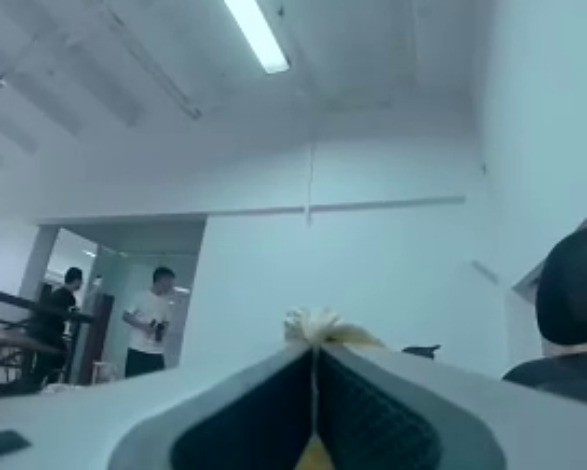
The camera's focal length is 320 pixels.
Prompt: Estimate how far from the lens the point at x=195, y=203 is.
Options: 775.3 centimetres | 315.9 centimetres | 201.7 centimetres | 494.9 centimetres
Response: 315.9 centimetres

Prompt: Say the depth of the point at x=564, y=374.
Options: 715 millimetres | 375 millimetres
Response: 375 millimetres

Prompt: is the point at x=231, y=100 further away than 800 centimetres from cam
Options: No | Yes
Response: No

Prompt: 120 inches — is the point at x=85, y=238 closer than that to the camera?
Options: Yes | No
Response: No

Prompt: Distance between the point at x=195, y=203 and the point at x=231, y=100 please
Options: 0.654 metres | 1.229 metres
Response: 1.229 metres

